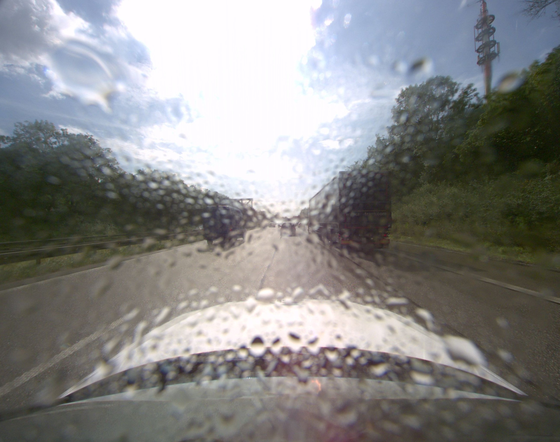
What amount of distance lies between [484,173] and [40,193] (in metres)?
55.1

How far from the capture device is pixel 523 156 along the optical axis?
18.3m

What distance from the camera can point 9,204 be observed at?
89.6 feet

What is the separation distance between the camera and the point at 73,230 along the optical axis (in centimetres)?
3204

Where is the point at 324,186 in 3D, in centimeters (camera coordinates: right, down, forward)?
(276, -223, 1417)

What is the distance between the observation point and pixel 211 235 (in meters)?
12.8

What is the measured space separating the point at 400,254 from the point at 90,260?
1297cm

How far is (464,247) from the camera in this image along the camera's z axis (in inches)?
491

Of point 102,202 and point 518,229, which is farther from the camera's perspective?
point 102,202

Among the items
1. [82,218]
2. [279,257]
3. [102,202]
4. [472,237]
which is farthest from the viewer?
[102,202]

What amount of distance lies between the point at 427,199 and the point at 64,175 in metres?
51.2

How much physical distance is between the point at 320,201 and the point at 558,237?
1161cm

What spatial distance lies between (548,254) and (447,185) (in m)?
16.7

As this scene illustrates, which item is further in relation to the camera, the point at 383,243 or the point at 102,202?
the point at 102,202

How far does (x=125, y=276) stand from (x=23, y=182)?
36949 mm

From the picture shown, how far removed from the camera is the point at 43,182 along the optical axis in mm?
30884

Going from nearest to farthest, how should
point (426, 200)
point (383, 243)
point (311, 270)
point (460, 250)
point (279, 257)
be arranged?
point (311, 270), point (279, 257), point (383, 243), point (460, 250), point (426, 200)

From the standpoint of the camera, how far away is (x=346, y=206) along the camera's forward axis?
32.5 ft

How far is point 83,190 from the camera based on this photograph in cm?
3834

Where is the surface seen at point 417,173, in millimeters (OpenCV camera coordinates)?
(17940, -6122, 28155)

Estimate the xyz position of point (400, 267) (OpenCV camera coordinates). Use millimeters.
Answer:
(3805, 1538, 6832)

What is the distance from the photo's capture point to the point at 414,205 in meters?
21.1
